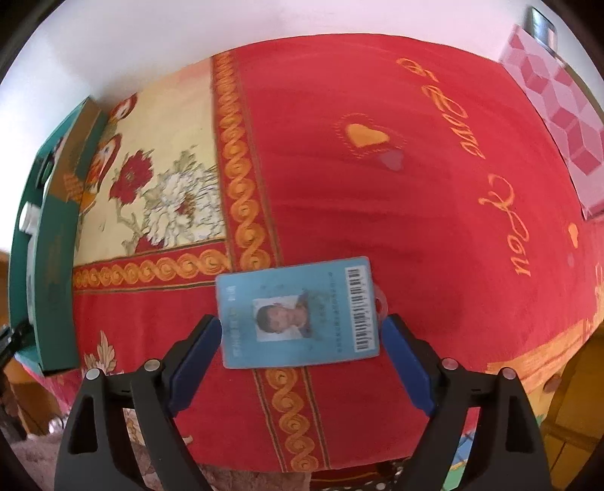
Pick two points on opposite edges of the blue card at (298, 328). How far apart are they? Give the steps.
Real span ~ 5.1 cm
Edges: (291, 267), (303, 365)
Apparent span = sqrt((303 - 291)**2 + (365 - 267)**2) = 99 px
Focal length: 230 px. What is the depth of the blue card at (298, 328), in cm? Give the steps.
Distance = focal length * real span / apparent span = 230 * 5.1 / 99 = 11.8 cm
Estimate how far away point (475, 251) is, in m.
0.113
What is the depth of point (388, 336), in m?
0.100
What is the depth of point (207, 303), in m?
0.123
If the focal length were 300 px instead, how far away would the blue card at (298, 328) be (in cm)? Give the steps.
Distance = focal length * real span / apparent span = 300 * 5.1 / 99 = 15.5 cm
